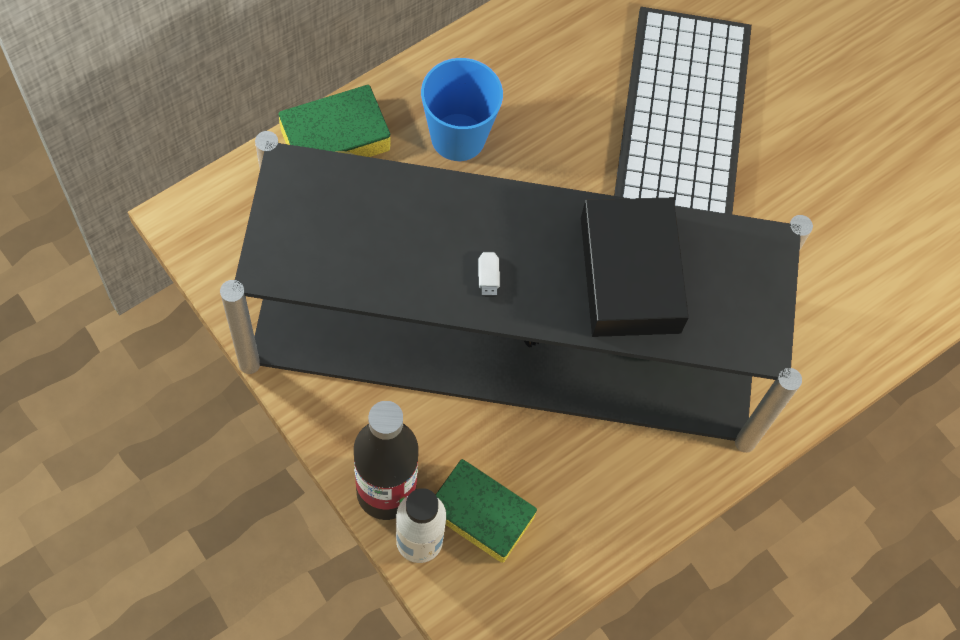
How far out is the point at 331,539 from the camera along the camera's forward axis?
2255 millimetres

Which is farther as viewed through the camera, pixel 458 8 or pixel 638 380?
pixel 458 8

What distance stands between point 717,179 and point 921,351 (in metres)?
0.286

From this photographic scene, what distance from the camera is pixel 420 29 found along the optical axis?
222.8cm

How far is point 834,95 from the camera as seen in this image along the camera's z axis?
68.26 inches

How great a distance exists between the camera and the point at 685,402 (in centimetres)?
157.2

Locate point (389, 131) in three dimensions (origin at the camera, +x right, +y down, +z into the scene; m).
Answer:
(-0.098, -0.204, 1.644)

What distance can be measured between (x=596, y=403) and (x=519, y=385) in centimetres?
8.2

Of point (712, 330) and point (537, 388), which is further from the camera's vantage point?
point (537, 388)

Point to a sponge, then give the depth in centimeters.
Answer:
(484, 510), 149.5 centimeters

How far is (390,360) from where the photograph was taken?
1.571 metres

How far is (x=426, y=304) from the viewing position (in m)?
1.400

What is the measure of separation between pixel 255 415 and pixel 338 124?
791 millimetres

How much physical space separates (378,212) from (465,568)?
0.363 meters

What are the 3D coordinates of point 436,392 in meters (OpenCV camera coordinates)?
(-0.045, 0.075, 1.566)

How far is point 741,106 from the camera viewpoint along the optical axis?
5.594ft

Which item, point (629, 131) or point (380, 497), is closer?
point (380, 497)

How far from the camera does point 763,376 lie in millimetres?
1396

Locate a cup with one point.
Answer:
[460,104]
